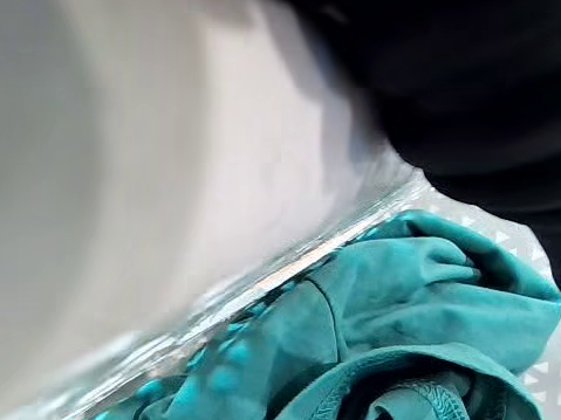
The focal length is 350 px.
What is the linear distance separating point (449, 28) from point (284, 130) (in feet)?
0.096

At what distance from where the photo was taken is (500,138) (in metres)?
0.058

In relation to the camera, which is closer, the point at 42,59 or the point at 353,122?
the point at 42,59

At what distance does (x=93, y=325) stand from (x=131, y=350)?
0.040 ft

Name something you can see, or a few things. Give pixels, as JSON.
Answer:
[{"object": "teal garment", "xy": [375, 406]}]

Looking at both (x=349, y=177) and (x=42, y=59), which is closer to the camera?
(x=42, y=59)

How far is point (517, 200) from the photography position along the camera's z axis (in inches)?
2.41

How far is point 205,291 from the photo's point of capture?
0.075 metres

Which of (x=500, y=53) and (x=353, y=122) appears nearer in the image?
(x=500, y=53)

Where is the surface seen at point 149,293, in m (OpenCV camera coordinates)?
(-0.025, 0.016, 0.067)

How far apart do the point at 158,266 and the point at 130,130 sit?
0.025 meters

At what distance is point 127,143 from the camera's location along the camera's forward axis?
0.053 m

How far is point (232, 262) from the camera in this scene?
0.235ft

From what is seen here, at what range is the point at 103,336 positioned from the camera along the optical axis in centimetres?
6.4

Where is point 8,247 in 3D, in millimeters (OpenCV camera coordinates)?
(-35, 5, 46)

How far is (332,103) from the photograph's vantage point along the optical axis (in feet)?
0.220

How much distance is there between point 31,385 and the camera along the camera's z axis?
0.067m

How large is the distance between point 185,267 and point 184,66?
3.6cm
